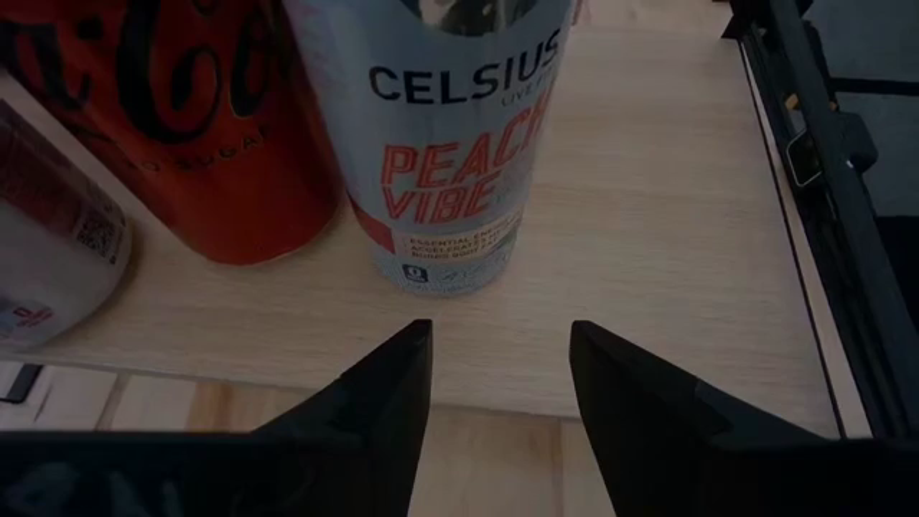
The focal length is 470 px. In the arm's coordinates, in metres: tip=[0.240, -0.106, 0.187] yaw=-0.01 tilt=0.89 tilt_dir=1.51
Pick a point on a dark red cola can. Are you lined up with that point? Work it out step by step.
Dark red cola can: pixel (171, 122)
Spot straight below the gripper: (484, 400)
Offset right in the picture ≈ -0.079 m
Offset up in the picture ≈ 0.043 m
Picture right, in the arm's axes = (cos(yaw), sin(yaw)) = (cos(-0.01), sin(-0.01)) = (1.000, -0.010)
Picture up, in the arm's axes = (-sin(yaw), cos(yaw)) = (0.010, 1.000)
Move = offset right × picture right + offset up × picture up = -0.079 × (1.000, -0.010) + 0.043 × (0.010, 1.000) = (-0.079, 0.044) m
New position = tip + move = (0.240, -0.106) + (-0.079, 0.044) = (0.161, -0.062) m
Length of the move = √((-0.079)² + 0.044²) = 0.090 m
Lined up (within 0.02 m)? 0.090 ≥ 0.02, so no
